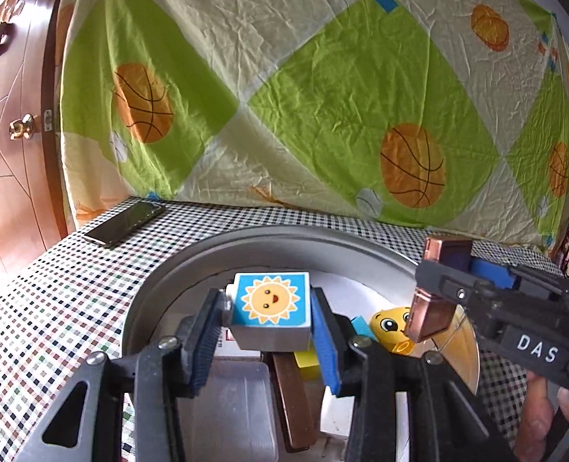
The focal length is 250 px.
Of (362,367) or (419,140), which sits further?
(419,140)

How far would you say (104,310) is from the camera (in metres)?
0.200

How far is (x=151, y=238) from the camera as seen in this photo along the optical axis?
34.1 cm

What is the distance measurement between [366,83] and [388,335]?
1.209 feet

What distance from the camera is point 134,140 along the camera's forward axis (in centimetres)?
38.7

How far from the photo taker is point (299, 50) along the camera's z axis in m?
0.324

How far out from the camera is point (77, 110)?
340 millimetres

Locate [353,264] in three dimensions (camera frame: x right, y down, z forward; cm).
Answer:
(8.0, 3.8, 28.1)

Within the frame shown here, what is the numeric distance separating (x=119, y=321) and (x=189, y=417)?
127 millimetres

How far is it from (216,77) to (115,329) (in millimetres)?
404

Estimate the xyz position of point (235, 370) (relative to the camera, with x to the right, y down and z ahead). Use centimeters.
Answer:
(-3.2, 9.6, 14.9)

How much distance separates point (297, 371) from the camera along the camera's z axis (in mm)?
156

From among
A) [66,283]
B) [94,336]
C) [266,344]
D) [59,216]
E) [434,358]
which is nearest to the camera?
[434,358]

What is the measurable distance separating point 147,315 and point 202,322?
112mm

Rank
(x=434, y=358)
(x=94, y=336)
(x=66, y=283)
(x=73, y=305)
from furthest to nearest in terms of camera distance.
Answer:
(x=66, y=283) > (x=73, y=305) > (x=94, y=336) > (x=434, y=358)

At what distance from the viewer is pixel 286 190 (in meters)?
0.464

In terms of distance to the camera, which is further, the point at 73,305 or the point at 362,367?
the point at 73,305

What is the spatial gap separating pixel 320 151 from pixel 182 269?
30.8 centimetres

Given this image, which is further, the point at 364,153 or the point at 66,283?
the point at 364,153

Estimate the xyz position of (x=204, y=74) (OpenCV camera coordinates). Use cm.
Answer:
(-13.4, -27.4, 35.6)

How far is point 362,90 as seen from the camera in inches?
13.74

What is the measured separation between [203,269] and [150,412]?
202mm

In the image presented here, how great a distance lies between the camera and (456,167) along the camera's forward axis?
0.396 m
